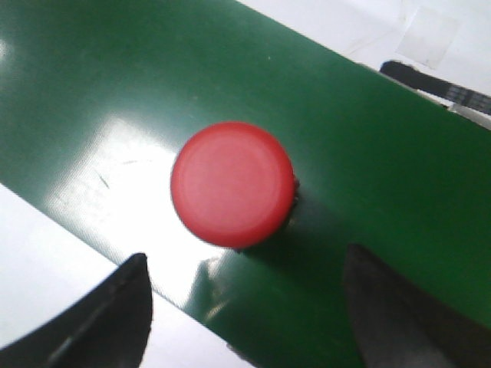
Would a 0.9 inches slot accommodate the red button seen at x=232, y=180 widthwise? Answer yes or no. -> No.
From the camera, how far is the red button seen at x=232, y=180, in inches? Digits only. -> 4.0
